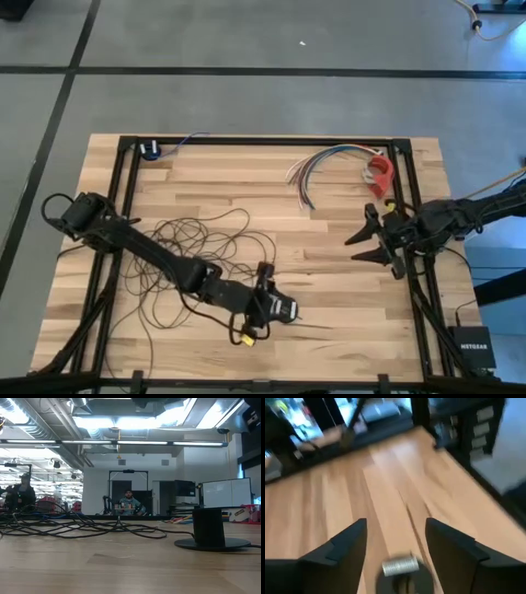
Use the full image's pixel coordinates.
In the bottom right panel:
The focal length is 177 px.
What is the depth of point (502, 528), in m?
0.24
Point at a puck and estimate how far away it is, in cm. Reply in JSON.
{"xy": [404, 571], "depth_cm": 24.1}
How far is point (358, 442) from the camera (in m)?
0.47
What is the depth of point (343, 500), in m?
0.37
